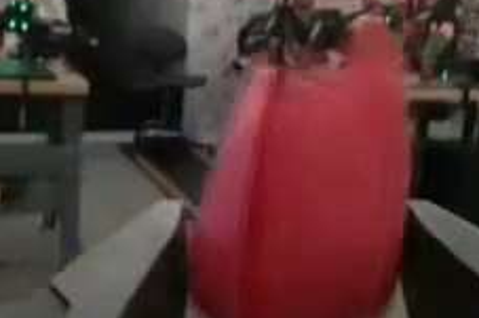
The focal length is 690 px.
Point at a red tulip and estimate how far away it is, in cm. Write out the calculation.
Location: (298, 207)
Endpoints: (209, 174), (406, 201)
Size in the image = √((406 − 209)² + (201 − 174)²) = 199 px
Actual size ≈ 2.9 cm
Depth = focal length × actual size / size in the image = 690 × 2.9 / 199 = 10.1 cm
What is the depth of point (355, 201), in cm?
9.8
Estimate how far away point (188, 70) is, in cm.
569.5
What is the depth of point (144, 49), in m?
5.532
